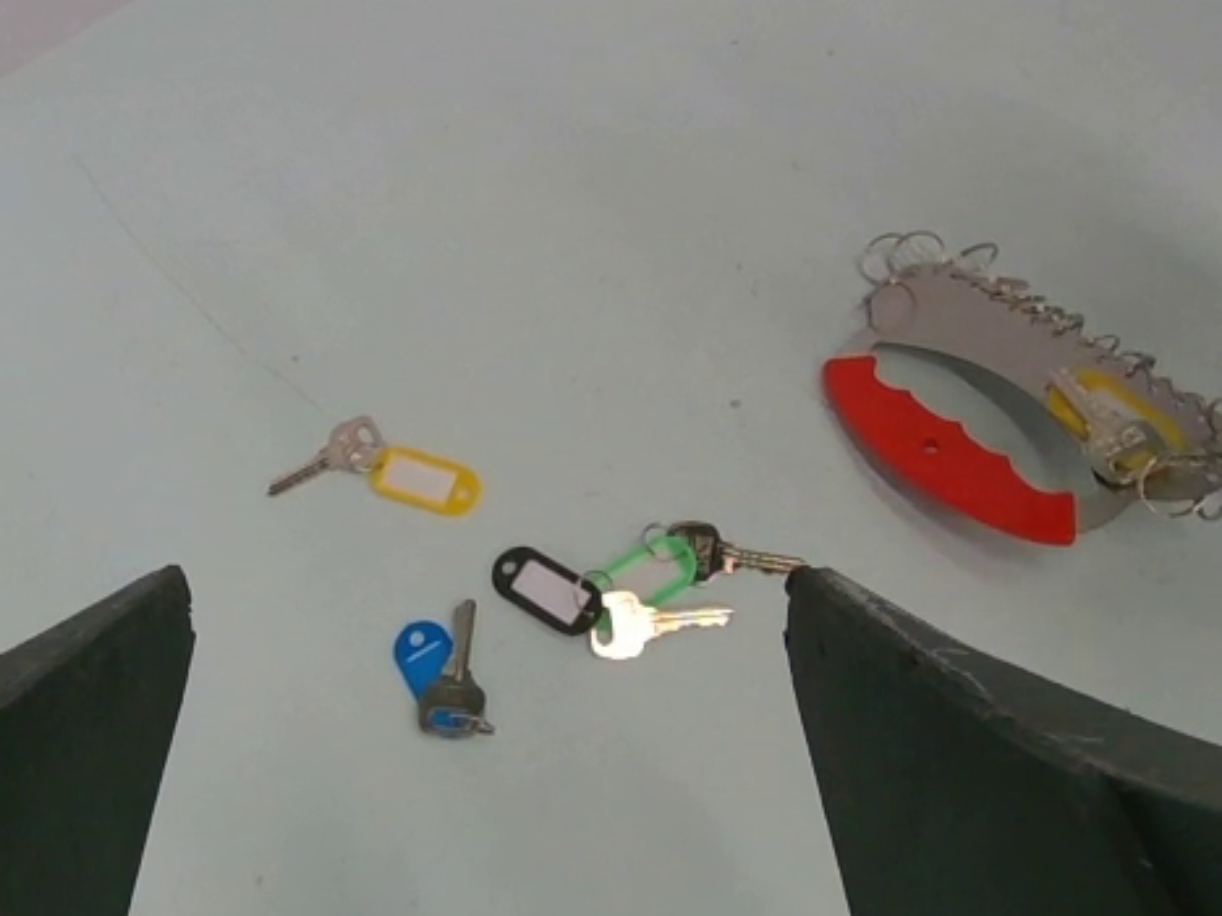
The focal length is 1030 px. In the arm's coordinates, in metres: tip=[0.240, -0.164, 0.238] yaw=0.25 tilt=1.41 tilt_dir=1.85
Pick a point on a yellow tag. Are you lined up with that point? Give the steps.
Yellow tag: pixel (430, 482)
Where the gripper would land if lowered vertically: (600, 862)
Offset right in the picture ≈ -0.061 m
Offset up in the picture ≈ 0.149 m
Picture right, in the arm's axes = (cos(yaw), sin(yaw)) = (cos(0.25), sin(0.25)) = (0.969, 0.247)
Picture up, in the arm's axes = (-sin(yaw), cos(yaw)) = (-0.247, 0.969)
Move = offset right · picture right + offset up · picture up = -0.061 · (0.969, 0.247) + 0.149 · (-0.247, 0.969) = (-0.096, 0.129) m
Goal = tip + move = (0.240, -0.164) + (-0.096, 0.129) = (0.144, -0.035) m
Length of the move = √((-0.096)² + 0.129²) = 0.161 m
Lined up (within 0.02 m)? 0.161 ≥ 0.02, so no
